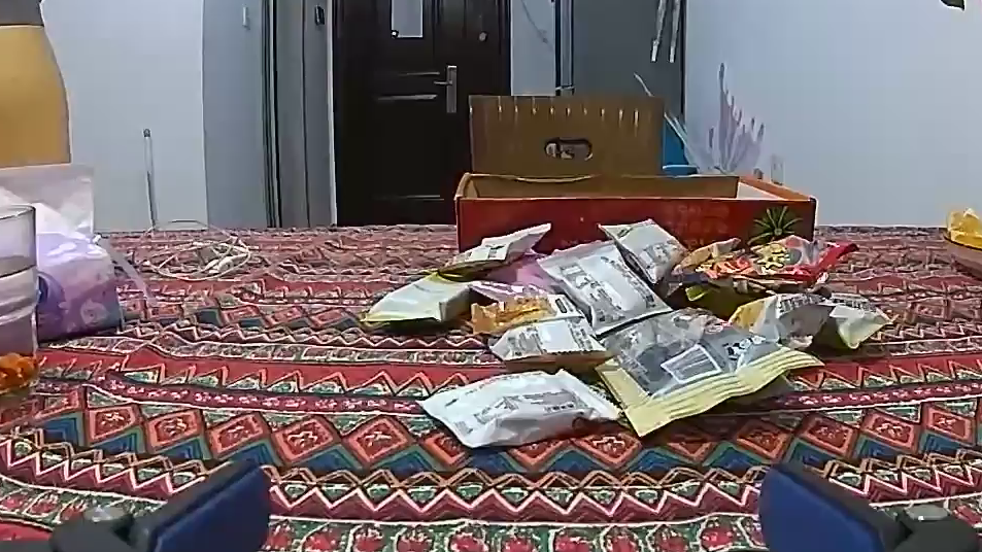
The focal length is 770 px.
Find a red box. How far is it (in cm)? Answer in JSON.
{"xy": [703, 209], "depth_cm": 65.6}
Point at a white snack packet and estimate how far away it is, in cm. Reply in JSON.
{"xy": [508, 409], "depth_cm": 34.3}
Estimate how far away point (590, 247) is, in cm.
55.8
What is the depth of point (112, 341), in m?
0.469
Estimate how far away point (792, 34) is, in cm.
194.9
